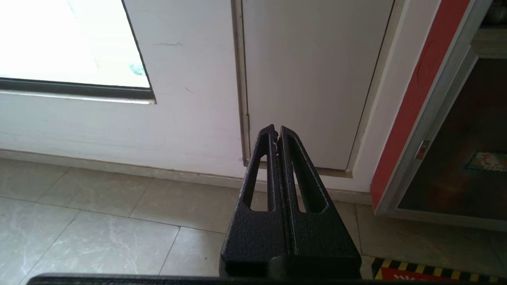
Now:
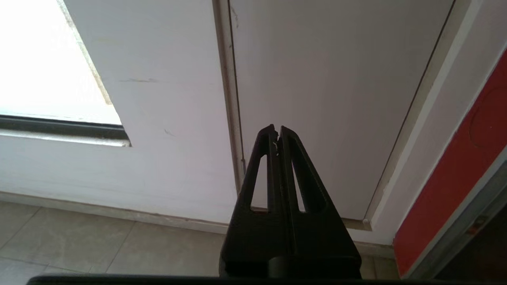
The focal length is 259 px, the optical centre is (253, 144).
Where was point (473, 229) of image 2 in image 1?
[420, 155]
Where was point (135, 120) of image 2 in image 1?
[162, 79]
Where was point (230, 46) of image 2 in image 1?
[241, 16]
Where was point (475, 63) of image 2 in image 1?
[417, 27]
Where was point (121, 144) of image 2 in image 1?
[148, 102]
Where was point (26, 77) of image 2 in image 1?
[73, 46]
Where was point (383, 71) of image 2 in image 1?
[354, 36]
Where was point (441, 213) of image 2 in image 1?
[399, 147]
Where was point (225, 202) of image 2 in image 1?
[232, 155]
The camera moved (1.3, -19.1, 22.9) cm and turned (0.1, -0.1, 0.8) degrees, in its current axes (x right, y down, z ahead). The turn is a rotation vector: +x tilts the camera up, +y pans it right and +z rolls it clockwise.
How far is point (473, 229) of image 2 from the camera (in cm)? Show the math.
Match in image 1: (420, 155)
Lens distortion: small
Corrected for the turn = (420, 155) rotated by (-0.1, 0.1, -0.8) degrees = (421, 153)
Parallax in y = 153 − 229 = -76 px
Pixels from centre = 153 − 144 = 9 px
Depth = (focal length × move down − pixels from centre × move ahead) / parallax = (259 × (-19.1) − 9 × 22.9) / (-76) = (-4946.9 − 206.1) / (-76) = -5153 / (-76) = 67.8 cm
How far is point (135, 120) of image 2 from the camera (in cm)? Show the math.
Match in image 1: (162, 79)
Lens distortion: small
Corrected for the turn = (162, 79) rotated by (-0.1, 0.1, -0.8) degrees = (162, 81)
Parallax in y = 81 − 120 = -39 px
Pixels from centre = 81 − 144 = -63 px
Depth = (focal length × move down − pixels from centre × move ahead) / parallax = (259 × (-19.1) − (-63) × 22.9) / (-39) = (-4946.9 − (-1442.7)) / (-39) = -3504.2 / (-39) = 89.9 cm
